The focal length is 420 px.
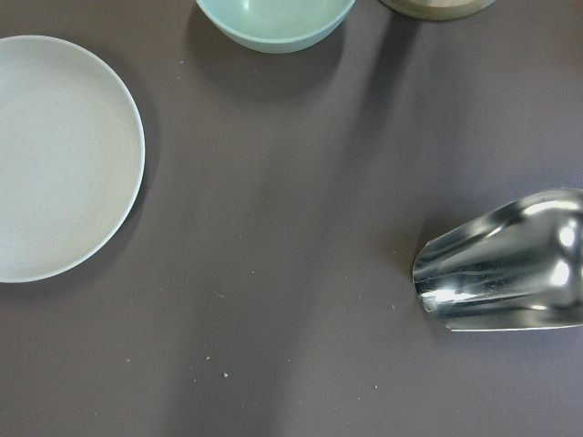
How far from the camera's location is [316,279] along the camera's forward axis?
341 mm

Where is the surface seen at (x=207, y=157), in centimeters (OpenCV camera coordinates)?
(-7.2, -5.0, 35.4)

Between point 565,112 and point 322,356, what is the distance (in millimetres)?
284

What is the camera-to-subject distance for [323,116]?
35.5cm

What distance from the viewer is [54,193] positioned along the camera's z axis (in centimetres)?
35.2

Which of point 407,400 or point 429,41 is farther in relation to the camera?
point 429,41

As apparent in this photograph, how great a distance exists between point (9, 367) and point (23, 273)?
7.9 cm

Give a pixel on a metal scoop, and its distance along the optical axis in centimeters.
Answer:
(510, 265), 32.1 centimeters

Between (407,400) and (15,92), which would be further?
(15,92)

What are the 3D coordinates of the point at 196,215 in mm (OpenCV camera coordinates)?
(-80, -2, 350)

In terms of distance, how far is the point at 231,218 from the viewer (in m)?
0.348

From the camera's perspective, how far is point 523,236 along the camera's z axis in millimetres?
320

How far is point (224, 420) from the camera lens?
33.2 centimetres

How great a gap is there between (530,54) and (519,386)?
273mm

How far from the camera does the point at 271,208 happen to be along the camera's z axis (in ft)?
1.142

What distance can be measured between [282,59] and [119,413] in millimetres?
320

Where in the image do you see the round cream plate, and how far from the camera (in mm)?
(55, 154), 356 mm

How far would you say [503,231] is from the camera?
32.3cm
